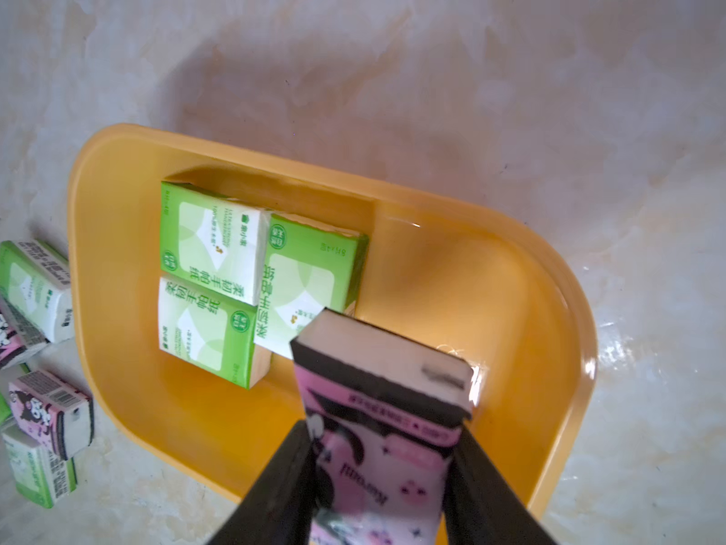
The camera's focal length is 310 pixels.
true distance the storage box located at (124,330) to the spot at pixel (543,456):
23.0cm
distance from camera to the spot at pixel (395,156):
16.5cm
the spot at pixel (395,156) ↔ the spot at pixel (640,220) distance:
11.8cm
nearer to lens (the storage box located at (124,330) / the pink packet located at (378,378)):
the pink packet
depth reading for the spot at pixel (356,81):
16.4cm
